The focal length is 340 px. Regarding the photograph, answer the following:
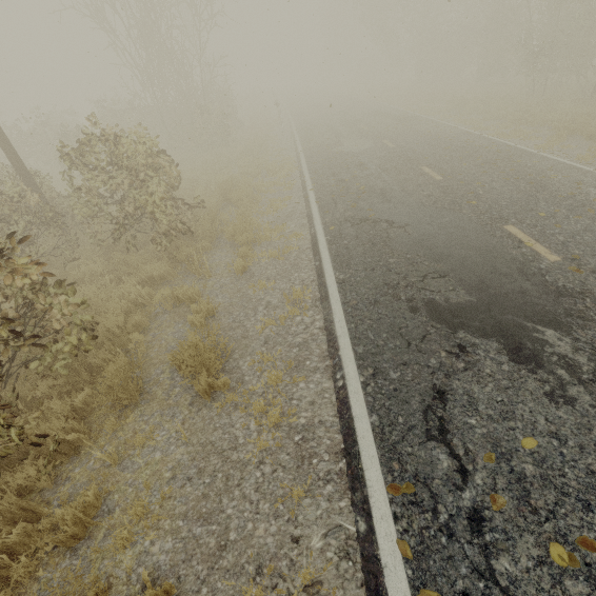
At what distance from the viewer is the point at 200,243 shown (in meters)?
8.69

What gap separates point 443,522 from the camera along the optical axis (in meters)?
2.70

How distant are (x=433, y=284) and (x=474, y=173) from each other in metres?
5.93

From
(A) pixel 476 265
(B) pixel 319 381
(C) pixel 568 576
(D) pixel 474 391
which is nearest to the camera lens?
(C) pixel 568 576

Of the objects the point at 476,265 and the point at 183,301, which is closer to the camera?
the point at 476,265

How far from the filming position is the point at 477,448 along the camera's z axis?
10.3ft

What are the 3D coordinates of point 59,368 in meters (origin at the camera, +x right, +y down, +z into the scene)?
(-3.38, 1.01, 4.89)

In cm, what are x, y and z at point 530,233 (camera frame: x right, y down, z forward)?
(435, -121, 620)

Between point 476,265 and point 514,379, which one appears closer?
point 514,379

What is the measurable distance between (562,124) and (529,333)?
1215cm

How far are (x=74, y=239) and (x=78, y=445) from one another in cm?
805

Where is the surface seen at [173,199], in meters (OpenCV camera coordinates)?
(-3.24, -2.55, 9.04)

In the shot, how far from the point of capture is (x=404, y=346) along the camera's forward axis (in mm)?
4435

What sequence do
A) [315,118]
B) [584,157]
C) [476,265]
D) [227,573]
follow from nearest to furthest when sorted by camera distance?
[227,573]
[476,265]
[584,157]
[315,118]

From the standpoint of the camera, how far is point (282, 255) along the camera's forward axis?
782 cm

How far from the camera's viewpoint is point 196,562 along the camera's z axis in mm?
2962

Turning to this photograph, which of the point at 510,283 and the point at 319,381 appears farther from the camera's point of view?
the point at 510,283

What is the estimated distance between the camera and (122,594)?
2866mm

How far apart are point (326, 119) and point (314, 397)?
23.2 m

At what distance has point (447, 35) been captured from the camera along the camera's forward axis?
97.0 ft
